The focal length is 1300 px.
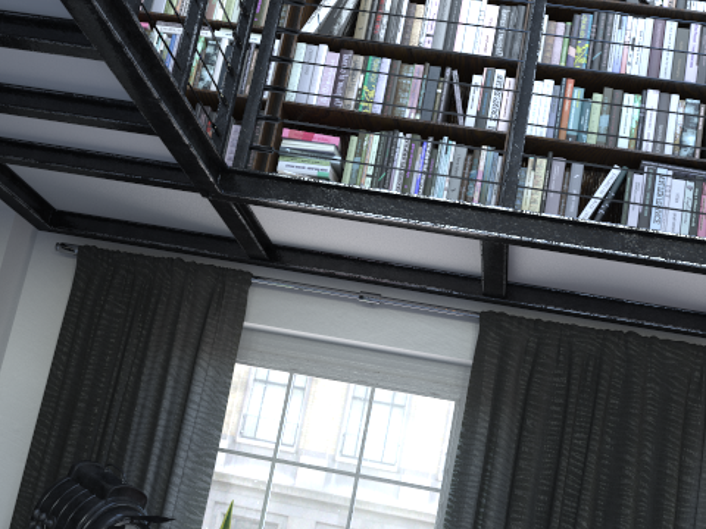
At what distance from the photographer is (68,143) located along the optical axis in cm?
411

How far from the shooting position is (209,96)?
491 centimetres

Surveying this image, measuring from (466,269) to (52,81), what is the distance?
180 centimetres

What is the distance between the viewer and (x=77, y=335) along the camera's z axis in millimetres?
4860

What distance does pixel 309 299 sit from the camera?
4930 mm

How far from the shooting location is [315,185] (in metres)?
4.06

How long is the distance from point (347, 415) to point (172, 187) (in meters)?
1.28

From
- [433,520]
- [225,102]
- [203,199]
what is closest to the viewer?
[225,102]

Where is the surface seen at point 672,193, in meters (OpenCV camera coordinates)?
(1.13, -0.25, 4.62)

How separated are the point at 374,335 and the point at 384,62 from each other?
3.36 feet

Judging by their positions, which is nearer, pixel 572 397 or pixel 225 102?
pixel 225 102

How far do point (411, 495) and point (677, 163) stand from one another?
155cm

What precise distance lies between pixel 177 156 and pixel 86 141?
1.50 feet

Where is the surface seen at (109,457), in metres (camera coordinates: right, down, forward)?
(-0.87, 0.69, 4.73)

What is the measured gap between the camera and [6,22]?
10.2 feet

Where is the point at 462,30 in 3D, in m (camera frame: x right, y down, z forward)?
(0.41, -0.88, 4.84)

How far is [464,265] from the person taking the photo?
4.68 m

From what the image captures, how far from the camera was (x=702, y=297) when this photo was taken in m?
4.49

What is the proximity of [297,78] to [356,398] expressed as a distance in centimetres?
123

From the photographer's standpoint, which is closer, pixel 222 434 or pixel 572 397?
pixel 572 397

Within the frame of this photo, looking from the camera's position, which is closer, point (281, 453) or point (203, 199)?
point (203, 199)

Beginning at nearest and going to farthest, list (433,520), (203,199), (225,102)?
1. (225,102)
2. (203,199)
3. (433,520)

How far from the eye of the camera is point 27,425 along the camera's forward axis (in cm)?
493
